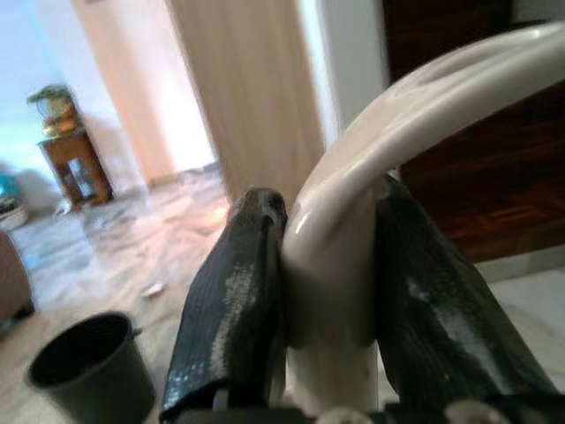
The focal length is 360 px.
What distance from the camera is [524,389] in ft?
0.247

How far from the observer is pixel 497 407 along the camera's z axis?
7.6cm

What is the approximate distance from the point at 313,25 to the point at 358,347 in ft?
3.409

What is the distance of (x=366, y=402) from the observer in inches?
3.10

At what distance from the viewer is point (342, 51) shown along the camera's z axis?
0.912 meters

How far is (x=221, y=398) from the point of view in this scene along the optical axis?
8.6cm

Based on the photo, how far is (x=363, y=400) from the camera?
0.079 m

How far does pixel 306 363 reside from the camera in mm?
78

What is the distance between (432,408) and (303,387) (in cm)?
2.9

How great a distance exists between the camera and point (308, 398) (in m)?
0.084

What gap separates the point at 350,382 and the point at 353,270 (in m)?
0.030

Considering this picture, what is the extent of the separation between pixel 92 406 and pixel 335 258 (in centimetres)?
108.4

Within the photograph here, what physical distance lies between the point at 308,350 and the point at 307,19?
3.710 ft

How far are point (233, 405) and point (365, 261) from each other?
1.99 inches

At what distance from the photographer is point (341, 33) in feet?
2.947

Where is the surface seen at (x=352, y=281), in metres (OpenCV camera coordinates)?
(0.013, 0.013, 0.066)

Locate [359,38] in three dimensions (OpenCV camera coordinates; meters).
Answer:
(0.201, -0.430, 0.902)

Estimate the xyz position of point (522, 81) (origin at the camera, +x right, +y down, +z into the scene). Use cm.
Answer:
(6.0, -3.1, 8.7)
